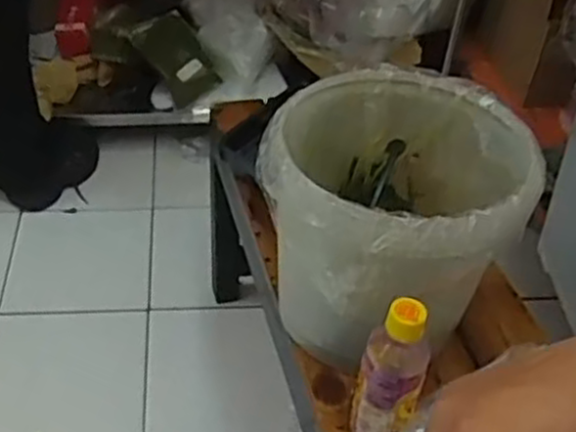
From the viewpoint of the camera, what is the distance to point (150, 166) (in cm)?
179.2

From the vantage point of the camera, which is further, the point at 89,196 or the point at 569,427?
the point at 89,196

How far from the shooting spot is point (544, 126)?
5.201 ft

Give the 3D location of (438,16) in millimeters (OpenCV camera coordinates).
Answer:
(357, -483, 1775)

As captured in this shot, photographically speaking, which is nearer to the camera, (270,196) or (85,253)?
(270,196)

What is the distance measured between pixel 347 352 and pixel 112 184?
3.634ft

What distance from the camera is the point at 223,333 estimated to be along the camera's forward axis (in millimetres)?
1485

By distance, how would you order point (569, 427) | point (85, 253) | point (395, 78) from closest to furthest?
point (569, 427)
point (395, 78)
point (85, 253)

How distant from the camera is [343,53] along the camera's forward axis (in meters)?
1.775

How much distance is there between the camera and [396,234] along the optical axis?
0.623 metres

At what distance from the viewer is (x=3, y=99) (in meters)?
1.644

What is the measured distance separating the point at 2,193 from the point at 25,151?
121 mm

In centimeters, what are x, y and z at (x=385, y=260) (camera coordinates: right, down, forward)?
(8.2, 3.8, 63.5)

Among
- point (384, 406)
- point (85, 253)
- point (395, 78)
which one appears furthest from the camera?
point (85, 253)

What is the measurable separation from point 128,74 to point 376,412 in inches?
54.94

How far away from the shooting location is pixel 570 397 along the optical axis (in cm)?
33.7

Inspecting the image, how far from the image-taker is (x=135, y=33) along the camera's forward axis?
1.796m

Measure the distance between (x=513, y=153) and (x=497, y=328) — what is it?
0.846 ft

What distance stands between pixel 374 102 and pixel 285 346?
30.4cm

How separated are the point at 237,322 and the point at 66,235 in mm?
489

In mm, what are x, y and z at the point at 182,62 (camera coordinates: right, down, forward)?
(-259, -375, 1731)

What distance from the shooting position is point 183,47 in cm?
175.9
